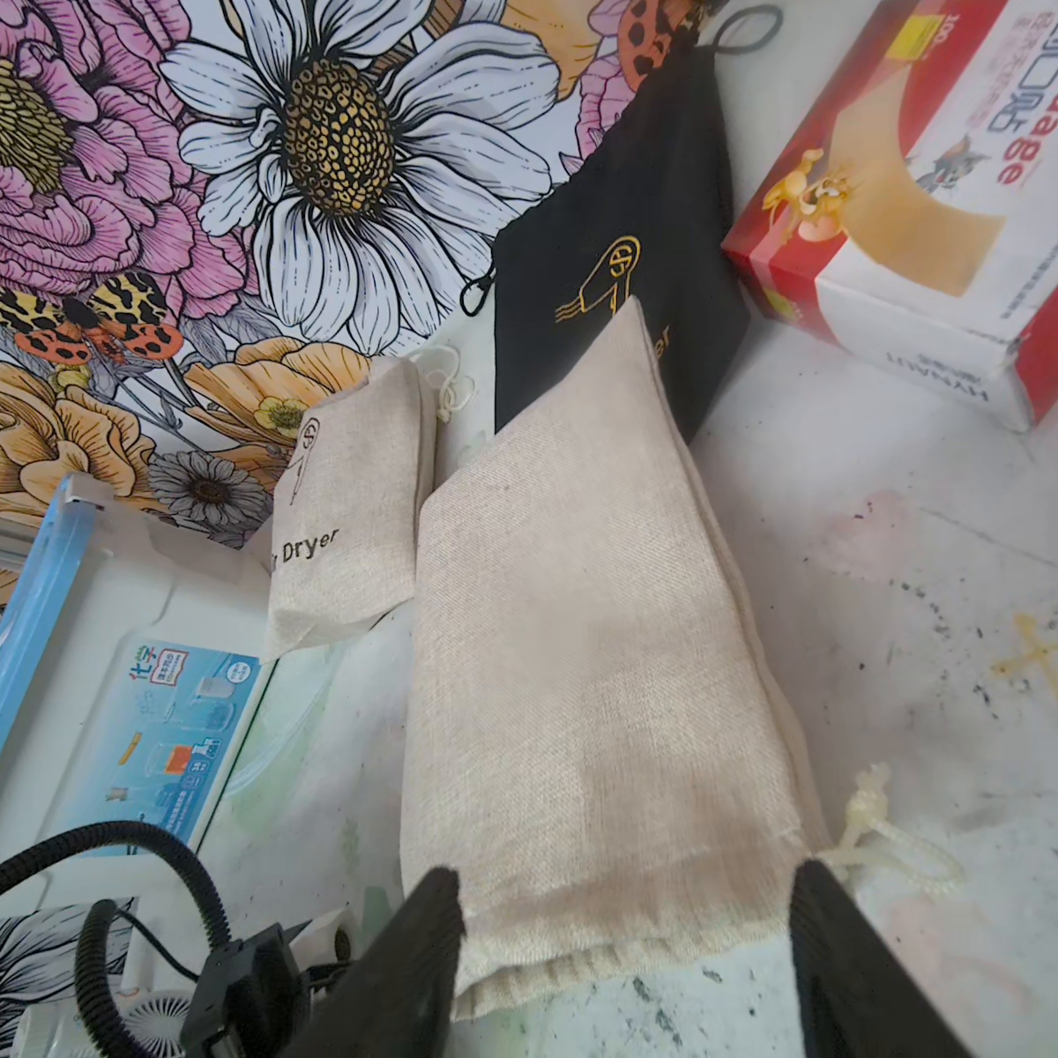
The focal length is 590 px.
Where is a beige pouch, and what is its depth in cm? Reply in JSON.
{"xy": [607, 765], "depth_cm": 19.8}
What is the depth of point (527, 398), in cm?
39.4
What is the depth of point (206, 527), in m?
0.754
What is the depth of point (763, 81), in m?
0.344
